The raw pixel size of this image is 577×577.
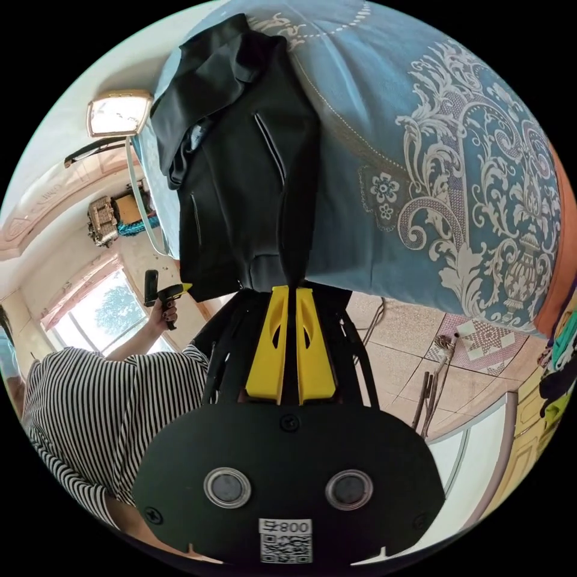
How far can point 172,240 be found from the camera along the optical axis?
1.07 metres

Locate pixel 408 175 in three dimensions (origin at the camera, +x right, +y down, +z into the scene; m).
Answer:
(0.189, -0.192, 0.194)

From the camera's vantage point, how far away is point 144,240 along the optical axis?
2.92 meters

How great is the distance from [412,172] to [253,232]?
408 mm

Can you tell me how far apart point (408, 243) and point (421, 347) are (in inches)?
54.04

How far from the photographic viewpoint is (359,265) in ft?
1.11

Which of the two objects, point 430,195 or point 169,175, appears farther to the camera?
point 169,175

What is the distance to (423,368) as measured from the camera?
122.9 centimetres

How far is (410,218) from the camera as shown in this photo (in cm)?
23.0

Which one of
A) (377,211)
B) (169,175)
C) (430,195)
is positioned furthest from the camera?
(169,175)

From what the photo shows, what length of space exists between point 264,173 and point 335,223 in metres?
0.21

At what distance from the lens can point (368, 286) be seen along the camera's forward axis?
0.35 m

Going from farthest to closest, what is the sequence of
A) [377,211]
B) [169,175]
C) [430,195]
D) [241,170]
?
[169,175] > [241,170] > [377,211] > [430,195]

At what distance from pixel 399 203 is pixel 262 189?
30.8 centimetres

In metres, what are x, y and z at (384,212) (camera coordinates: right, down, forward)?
(0.163, -0.143, 0.252)

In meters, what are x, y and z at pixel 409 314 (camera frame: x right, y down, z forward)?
(0.877, 0.154, 1.074)

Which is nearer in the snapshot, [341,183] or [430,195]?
[430,195]

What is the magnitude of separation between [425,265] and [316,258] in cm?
23.6

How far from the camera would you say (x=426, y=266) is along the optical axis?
0.25m

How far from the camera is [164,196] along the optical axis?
2.656ft

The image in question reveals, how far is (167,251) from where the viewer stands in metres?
1.20

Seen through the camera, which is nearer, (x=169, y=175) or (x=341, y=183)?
(x=341, y=183)

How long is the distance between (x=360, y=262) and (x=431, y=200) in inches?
7.33
